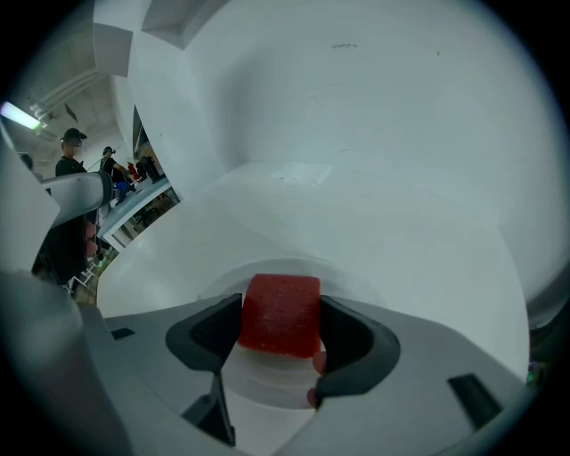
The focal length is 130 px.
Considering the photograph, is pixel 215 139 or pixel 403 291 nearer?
pixel 403 291

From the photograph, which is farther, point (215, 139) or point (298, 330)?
point (215, 139)

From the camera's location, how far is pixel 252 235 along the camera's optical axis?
0.662 feet

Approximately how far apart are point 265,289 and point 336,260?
0.310 ft

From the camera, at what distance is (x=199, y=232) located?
0.741 feet

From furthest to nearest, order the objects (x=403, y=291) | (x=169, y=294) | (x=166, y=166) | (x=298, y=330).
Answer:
(x=166, y=166) → (x=169, y=294) → (x=403, y=291) → (x=298, y=330)

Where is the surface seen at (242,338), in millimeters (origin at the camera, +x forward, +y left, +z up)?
(79, 30, -80)

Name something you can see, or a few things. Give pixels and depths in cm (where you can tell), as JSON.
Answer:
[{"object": "red block", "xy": [280, 314], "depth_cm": 8.4}, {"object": "white plate", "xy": [263, 380]}]

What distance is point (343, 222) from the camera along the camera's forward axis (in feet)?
0.625

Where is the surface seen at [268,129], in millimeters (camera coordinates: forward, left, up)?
(339, 46, 286)

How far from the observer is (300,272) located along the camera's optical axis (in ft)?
0.486

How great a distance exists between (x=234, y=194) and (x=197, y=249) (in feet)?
0.510

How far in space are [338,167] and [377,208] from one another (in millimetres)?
163

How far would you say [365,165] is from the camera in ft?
0.867

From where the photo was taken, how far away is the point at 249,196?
28.1cm

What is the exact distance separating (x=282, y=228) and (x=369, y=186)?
19.7cm

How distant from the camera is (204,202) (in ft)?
0.979

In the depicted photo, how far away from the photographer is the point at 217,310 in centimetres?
6.2
